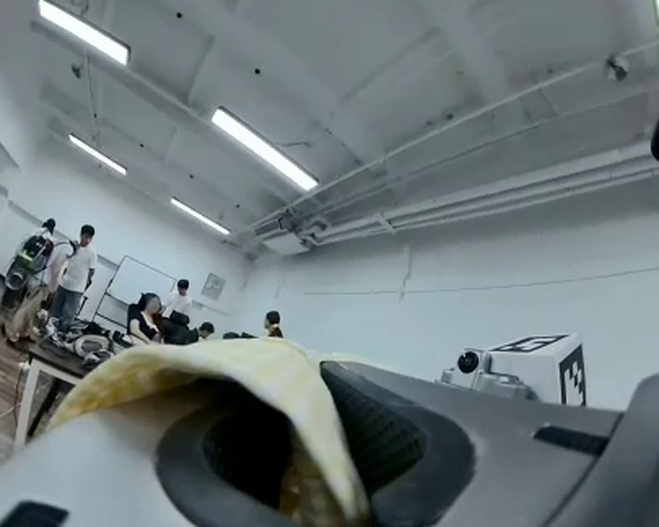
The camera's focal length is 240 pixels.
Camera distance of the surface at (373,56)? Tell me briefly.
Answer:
About 1.83 m.
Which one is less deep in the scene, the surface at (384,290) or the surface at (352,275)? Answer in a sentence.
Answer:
That would be the surface at (384,290).
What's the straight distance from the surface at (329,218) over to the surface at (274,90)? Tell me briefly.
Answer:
Just about 2.02 m.
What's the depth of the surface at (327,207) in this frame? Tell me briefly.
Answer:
3.44 m, roughly.
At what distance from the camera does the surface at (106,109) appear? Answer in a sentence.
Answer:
The depth is 2.62 m.
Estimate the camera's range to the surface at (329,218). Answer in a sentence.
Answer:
It's about 3.79 m away.
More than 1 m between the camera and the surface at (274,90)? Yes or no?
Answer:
Yes
